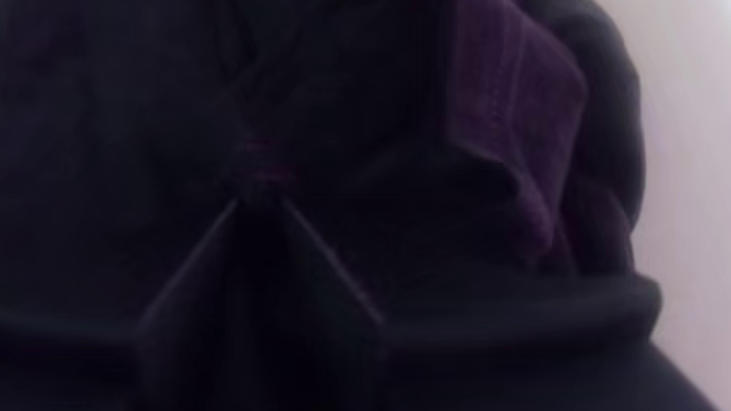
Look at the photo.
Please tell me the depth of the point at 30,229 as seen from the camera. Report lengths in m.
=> 0.111 metres
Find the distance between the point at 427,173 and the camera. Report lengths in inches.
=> 4.4 inches
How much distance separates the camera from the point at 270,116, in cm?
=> 13.1 centimetres
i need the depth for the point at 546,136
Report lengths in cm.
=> 12.0 centimetres
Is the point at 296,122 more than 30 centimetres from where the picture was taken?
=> No
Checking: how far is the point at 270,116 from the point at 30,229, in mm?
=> 69 millimetres
